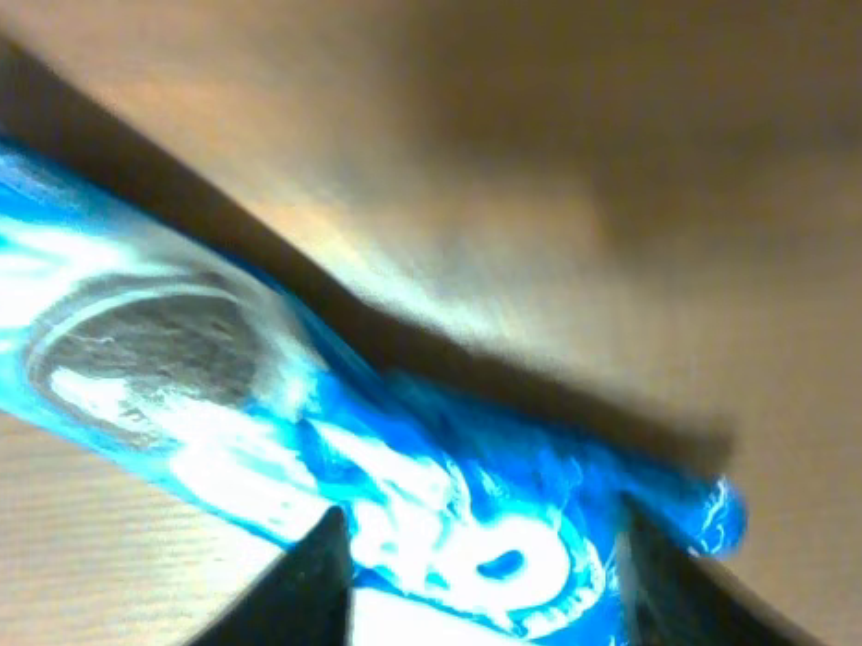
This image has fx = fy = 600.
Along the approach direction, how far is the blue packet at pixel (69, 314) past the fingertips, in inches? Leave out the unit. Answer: 1.1
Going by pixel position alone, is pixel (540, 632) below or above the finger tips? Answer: below
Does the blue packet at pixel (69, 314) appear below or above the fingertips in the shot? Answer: above
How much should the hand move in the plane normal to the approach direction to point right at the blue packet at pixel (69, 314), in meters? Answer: 0.073 to the left, then 0.028 up
